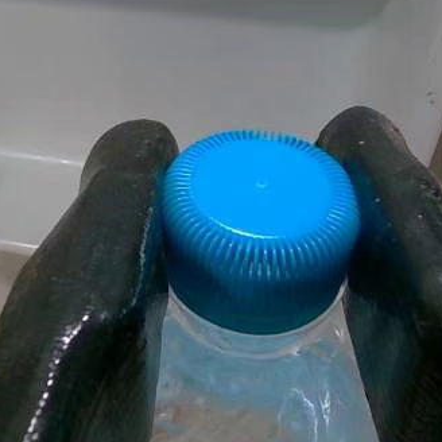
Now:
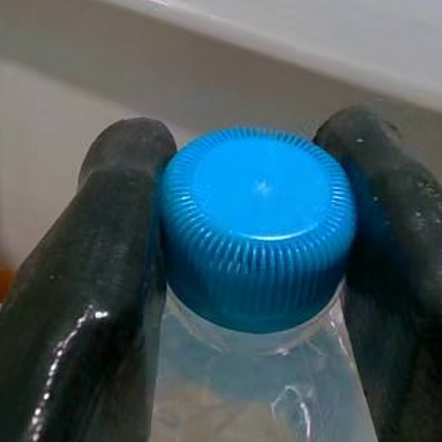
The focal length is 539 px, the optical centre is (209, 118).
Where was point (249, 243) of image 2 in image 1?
moved
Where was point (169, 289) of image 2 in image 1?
on the gripper
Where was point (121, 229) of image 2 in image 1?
on the gripper
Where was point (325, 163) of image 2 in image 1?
on the gripper
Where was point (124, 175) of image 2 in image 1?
on the gripper
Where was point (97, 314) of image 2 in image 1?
on the gripper
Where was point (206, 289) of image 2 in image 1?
on the gripper
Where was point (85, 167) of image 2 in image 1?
on the gripper
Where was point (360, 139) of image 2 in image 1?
on the gripper
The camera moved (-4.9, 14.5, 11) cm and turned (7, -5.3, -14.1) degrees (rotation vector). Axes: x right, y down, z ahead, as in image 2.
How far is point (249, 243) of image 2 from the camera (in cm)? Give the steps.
Same point in image 1: it moved, so can't triangulate
Depth ≈ 7.0 cm
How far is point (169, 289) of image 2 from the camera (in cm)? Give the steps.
Same point in image 1: it moves with the camera, so can't triangulate
Depth ≈ 7.9 cm
